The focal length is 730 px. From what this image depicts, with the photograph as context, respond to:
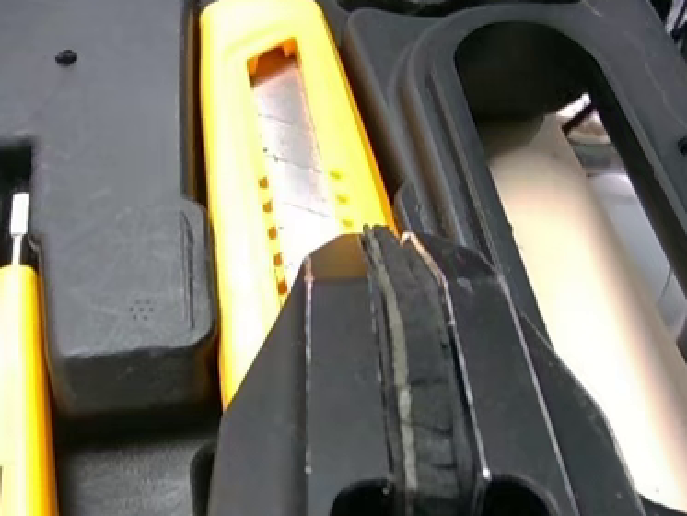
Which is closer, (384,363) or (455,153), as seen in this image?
(384,363)

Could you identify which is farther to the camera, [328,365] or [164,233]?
[164,233]

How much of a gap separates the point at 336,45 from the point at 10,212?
7.1 cm

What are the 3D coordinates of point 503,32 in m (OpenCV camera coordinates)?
(0.029, -0.041, 0.134)

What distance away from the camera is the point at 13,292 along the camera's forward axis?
10.4 cm

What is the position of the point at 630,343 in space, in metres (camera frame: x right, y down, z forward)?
(0.056, 0.017, 0.139)

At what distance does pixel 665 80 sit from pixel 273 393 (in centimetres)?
10.1

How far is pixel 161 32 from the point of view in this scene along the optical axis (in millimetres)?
133

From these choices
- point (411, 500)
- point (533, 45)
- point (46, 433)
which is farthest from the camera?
point (533, 45)

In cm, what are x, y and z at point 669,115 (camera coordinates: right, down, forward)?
(5.5, -2.4, 12.2)

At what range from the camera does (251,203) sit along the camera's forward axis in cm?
11.3

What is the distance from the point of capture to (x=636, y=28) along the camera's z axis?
0.452 feet

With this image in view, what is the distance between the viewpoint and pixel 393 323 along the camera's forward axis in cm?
6.8

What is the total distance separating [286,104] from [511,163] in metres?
0.056

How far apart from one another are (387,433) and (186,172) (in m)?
0.069

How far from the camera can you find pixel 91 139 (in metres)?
0.118

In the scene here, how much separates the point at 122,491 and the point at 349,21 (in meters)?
0.091

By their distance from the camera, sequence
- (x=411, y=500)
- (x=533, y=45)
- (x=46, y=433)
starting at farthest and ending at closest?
(x=533, y=45) → (x=46, y=433) → (x=411, y=500)

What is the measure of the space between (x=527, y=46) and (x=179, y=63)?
0.064 metres

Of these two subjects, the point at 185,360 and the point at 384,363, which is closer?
the point at 384,363

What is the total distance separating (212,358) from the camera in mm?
98

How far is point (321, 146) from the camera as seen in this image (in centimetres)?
12.2

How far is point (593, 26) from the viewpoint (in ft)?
0.444
